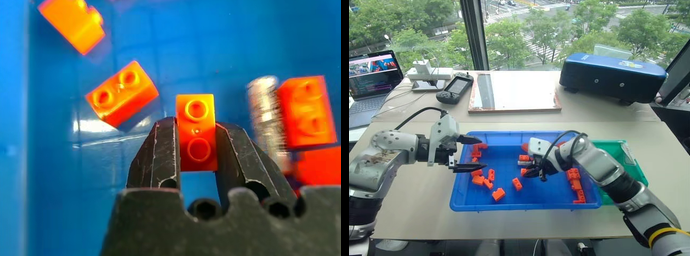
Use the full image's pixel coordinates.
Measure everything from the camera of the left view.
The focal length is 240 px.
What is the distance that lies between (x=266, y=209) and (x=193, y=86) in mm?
81

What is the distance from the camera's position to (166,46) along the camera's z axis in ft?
0.455

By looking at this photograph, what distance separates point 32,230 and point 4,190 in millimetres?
23

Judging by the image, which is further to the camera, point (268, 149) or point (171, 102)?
point (171, 102)

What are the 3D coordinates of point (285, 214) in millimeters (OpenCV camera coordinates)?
(29, 22, 60)

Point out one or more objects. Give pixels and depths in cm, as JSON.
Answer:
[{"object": "orange brick", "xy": [197, 132], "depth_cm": 10.4}]

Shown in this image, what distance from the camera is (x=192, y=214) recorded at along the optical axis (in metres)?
0.061

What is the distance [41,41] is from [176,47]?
0.081 metres

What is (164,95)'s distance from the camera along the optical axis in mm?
128

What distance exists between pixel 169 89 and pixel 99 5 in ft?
0.241

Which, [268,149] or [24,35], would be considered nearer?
[268,149]

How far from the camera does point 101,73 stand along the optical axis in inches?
5.43

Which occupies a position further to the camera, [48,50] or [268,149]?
[48,50]

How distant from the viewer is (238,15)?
13.9cm

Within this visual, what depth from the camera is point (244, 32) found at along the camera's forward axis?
0.447 feet

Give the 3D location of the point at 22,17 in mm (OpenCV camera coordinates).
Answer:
(-88, -66, 141)

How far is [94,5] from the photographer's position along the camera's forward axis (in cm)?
14.8

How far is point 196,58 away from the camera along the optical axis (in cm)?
13.4
